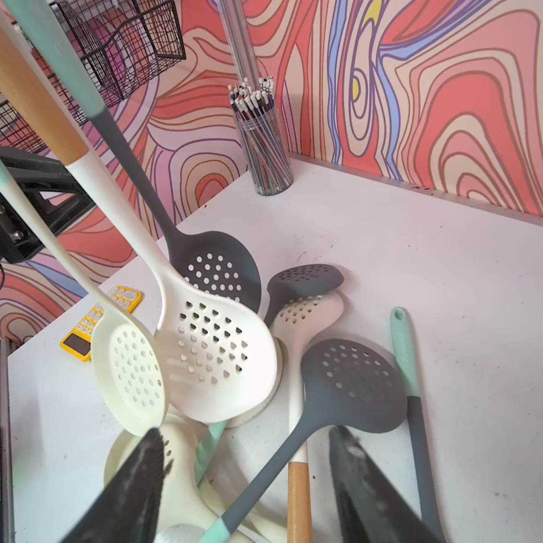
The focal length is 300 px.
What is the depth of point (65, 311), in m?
0.678
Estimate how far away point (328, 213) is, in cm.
54.7
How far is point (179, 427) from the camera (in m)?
0.314
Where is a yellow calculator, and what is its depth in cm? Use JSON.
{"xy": [82, 331], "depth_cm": 53.2}
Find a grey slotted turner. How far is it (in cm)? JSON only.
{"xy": [311, 279], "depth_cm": 38.4}
